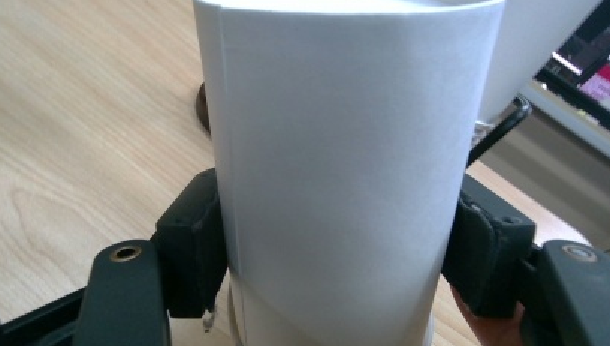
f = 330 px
1. Depth check: is point 88,59 in front of point 381,324 from the camera's point of view?
No.
2. Given point 45,295 and point 211,225, return the one closer to the camera.
Point 211,225, by the look of it.
3. Checking: how far is point 565,192 from my camera right now? [inches] Roughly is fine.
The camera is 59 inches from point 565,192.
4. Need depth of point 54,229 from the camera. [inches] Roughly is fine.
6 inches, roughly.
5. What depth would a depth sensor at the camera report for point 33,134? [inches] Roughly is fine.
I'd say 7 inches.
